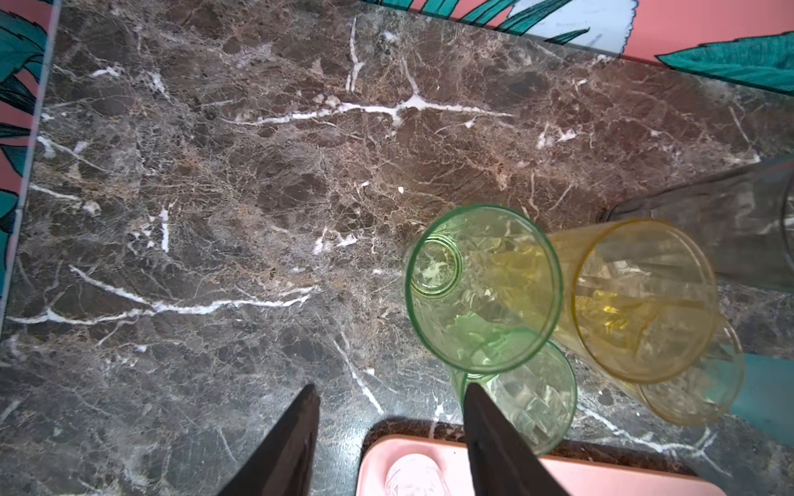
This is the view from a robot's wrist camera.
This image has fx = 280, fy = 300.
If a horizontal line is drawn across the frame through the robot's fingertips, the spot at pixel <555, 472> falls below it.
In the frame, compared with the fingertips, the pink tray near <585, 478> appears lower.
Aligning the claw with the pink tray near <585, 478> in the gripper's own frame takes 20.4 cm to the right and 24.5 cm down.
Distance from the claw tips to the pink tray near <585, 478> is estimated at 33.1 cm.
